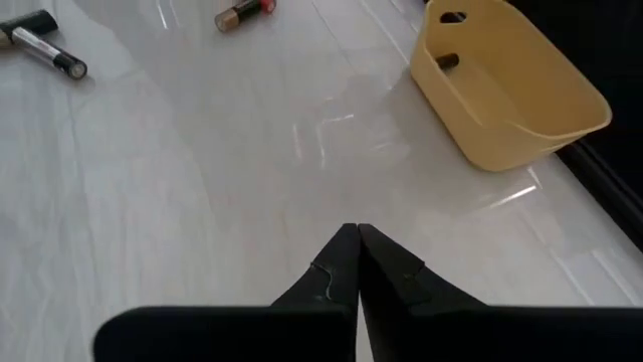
Q1. From the wrist camera's view, on which side of the gripper, left or right, could another object sit without sharing the battery @ [52, 54]'s side?
A1. right

Q2. A person stands in front of the camera, facing it. Which of their hands, left or right, is nearer to the yellow bin @ [518, 105]?
A2. left

